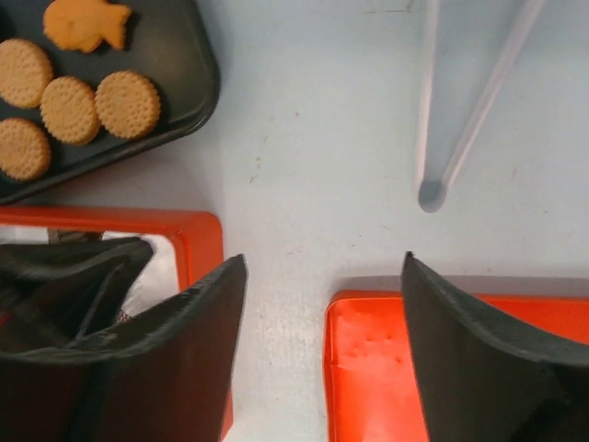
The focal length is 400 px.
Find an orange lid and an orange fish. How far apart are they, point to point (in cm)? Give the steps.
Orange lid: pixel (578, 322), depth ≈ 26.6 cm
Orange fish: pixel (86, 22), depth ≈ 27.5 cm
Gap across the image ≈ 39.8 cm
Depth gap = 27.5 - 26.6 = 0.9 cm
Total distance = √(gap across the image² + depth gap²) = √(39.8² + 0.9²) = 39.8 cm
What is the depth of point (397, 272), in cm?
28.5
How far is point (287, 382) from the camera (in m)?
0.322
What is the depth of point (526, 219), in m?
0.261
